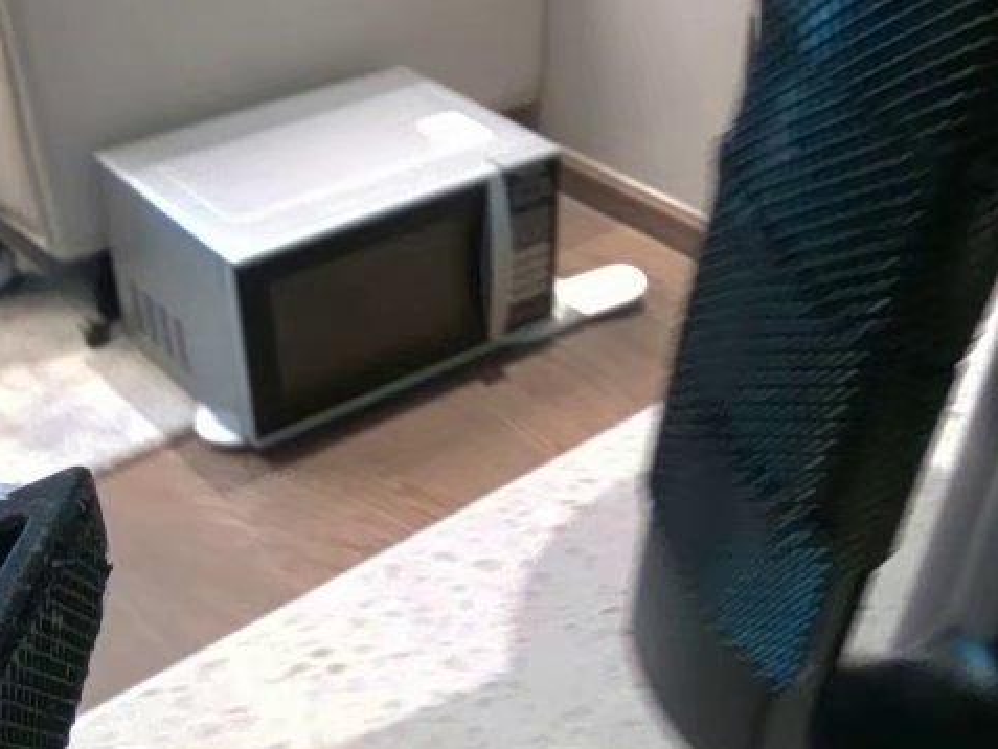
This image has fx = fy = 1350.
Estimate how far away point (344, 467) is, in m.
1.582
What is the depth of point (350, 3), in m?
1.821
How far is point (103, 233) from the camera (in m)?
1.701
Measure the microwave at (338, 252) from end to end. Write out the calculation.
Real size ≈ 57.4 cm
Edge pixels: (122, 315), (558, 189)
Size in the image = √((558 − 122)² + (315 − 189)²) = 454 px
